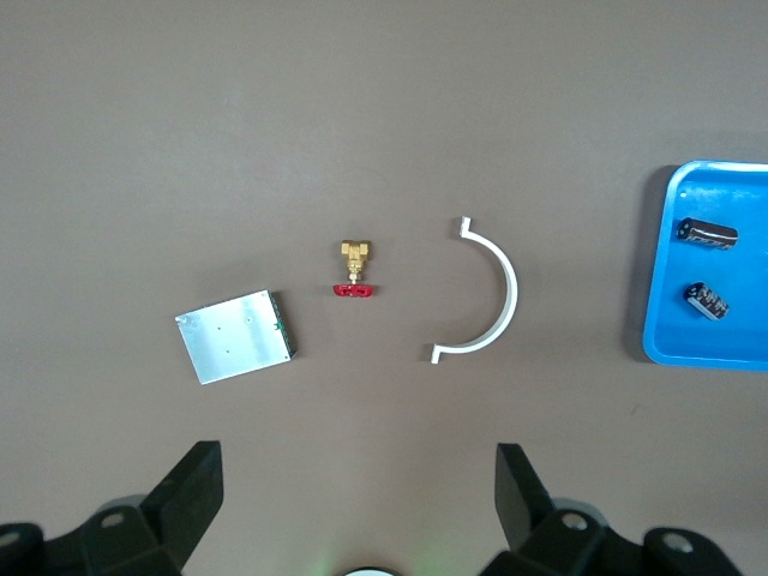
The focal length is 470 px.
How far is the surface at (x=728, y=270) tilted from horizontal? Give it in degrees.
0

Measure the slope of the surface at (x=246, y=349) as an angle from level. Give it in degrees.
0

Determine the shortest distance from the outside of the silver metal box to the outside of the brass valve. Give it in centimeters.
9.9

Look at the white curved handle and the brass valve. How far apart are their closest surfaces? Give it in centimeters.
11.3

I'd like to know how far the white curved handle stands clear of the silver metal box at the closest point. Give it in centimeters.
18.0

